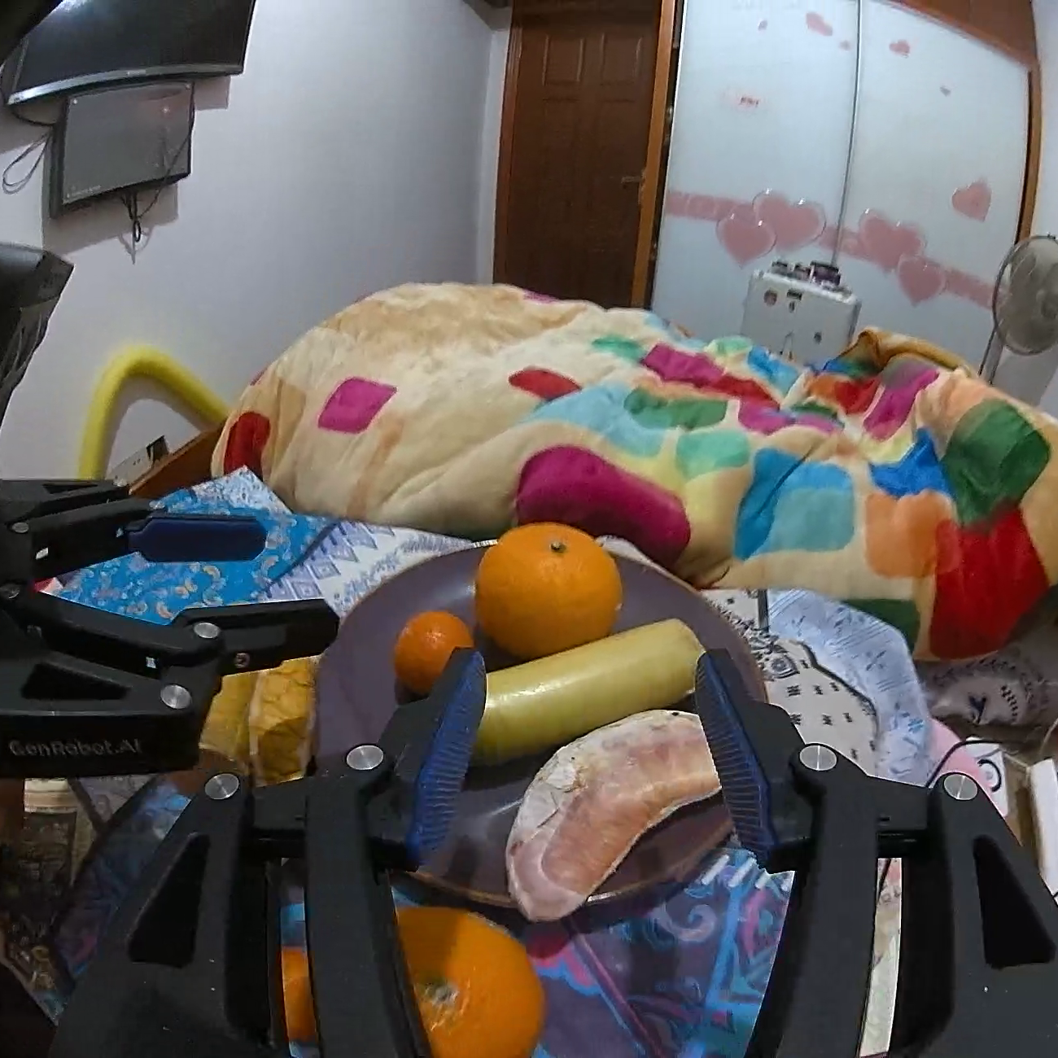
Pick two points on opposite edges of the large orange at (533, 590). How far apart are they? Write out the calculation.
True size ~ 6.4 cm
Opposite edges: (475, 607), (617, 567)
Size in the image = sqrt((617 - 475)**2 + (607 - 567)**2) = 148 px
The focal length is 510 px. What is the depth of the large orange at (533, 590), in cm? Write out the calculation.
Depth = focal length * true size / size in the image = 510 * 6.4 / 148 = 22.1 cm
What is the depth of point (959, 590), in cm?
38.1
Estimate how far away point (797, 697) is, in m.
0.21
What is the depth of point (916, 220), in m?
1.29
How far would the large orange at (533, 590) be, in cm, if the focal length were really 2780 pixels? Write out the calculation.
Depth = focal length * true size / size in the image = 2780 * 6.4 / 148 = 120.2 cm
